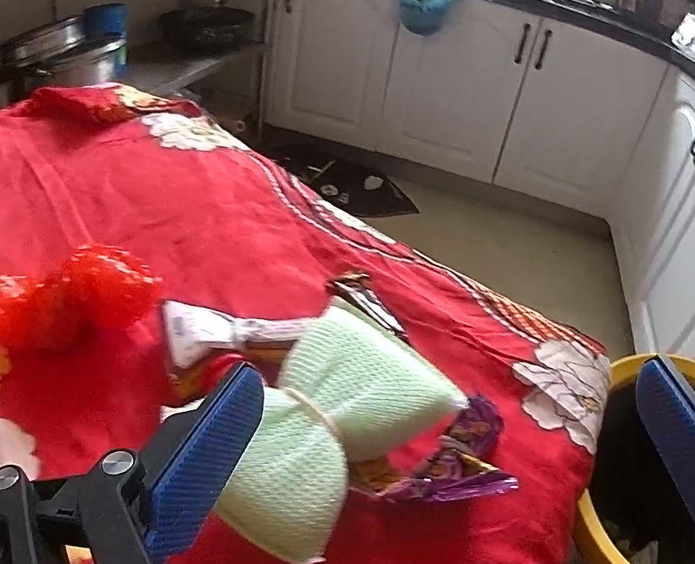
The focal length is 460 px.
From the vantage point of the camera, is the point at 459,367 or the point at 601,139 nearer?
the point at 459,367

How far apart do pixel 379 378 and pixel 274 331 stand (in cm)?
8.0

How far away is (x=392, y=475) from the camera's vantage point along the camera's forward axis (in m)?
0.207

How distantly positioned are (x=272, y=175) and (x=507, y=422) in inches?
12.28

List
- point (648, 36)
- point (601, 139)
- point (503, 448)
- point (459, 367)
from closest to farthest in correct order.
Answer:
point (503, 448) → point (459, 367) → point (648, 36) → point (601, 139)

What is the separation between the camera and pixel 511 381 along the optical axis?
0.288 meters

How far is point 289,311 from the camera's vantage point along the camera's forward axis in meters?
0.315

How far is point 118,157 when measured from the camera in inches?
17.08

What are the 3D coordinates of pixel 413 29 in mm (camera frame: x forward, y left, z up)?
(1157, -161, 715)

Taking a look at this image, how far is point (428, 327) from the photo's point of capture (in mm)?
319

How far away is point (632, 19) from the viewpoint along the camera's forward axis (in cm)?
120.2

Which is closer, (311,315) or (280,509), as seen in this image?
(280,509)

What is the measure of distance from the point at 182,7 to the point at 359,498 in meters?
1.677

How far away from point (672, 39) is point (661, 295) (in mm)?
833

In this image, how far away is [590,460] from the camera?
0.253m

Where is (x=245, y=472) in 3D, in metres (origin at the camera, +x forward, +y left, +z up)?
(0.170, 0.043, -0.075)

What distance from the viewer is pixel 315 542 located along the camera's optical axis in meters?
0.159

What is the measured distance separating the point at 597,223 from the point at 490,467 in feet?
4.760

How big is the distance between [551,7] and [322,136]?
2.867ft

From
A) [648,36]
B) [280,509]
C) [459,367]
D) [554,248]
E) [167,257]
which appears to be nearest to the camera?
[280,509]

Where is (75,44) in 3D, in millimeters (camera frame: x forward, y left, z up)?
(800, 646, 495)

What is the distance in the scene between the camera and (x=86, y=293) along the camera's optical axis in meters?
0.242

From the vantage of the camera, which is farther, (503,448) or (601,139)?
(601,139)
